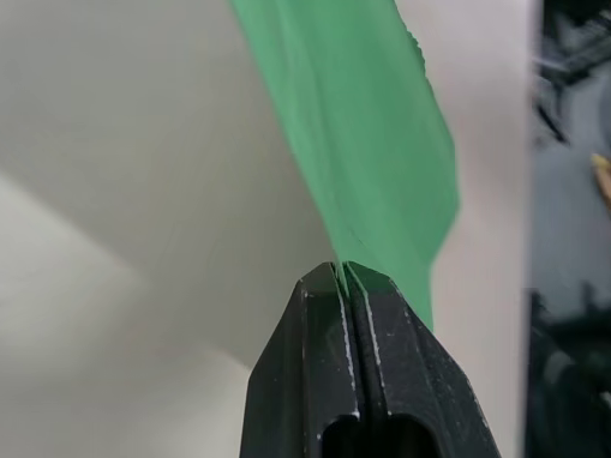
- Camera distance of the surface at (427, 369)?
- 64 millimetres or so.
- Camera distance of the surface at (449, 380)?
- 63 millimetres or so.
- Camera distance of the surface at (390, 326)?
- 68 millimetres or so.
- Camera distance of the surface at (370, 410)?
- 61 millimetres or so.
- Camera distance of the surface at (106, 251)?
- 154 millimetres or so.
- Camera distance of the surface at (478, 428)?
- 58 millimetres or so.
